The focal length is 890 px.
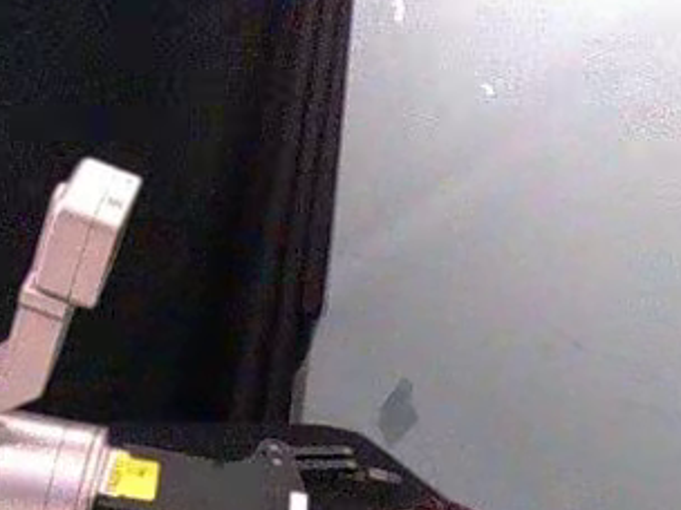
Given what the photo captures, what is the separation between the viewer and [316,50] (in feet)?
3.416

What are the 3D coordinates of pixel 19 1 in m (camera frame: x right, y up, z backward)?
(-0.315, 0.247, -0.889)

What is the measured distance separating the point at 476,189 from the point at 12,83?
0.471 m

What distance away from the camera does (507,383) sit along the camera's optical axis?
0.758 meters

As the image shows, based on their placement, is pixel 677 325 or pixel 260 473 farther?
pixel 677 325

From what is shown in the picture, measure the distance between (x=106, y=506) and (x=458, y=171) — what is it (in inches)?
21.60

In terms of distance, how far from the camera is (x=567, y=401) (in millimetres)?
693

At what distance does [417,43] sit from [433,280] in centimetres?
24.8

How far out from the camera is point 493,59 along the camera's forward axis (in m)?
0.817

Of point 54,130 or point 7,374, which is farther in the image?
point 54,130

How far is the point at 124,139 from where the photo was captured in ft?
3.181

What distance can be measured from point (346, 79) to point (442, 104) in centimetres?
20.4

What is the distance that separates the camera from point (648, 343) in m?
0.629

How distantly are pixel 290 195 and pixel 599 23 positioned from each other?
43.8cm

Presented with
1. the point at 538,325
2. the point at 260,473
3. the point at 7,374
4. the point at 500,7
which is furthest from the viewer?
the point at 500,7

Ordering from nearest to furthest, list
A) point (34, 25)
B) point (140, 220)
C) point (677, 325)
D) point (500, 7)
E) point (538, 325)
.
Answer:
1. point (677, 325)
2. point (538, 325)
3. point (500, 7)
4. point (34, 25)
5. point (140, 220)

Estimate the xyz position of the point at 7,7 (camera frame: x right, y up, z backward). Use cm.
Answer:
(-32.5, 24.0, -88.5)

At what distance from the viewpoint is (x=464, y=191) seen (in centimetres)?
83.6

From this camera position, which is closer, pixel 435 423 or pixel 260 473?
pixel 260 473

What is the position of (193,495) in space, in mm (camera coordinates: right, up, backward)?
(-68, -112, -399)

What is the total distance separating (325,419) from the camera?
103.5 cm

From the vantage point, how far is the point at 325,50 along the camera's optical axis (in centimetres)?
104.5

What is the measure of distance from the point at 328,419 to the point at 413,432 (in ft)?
0.591
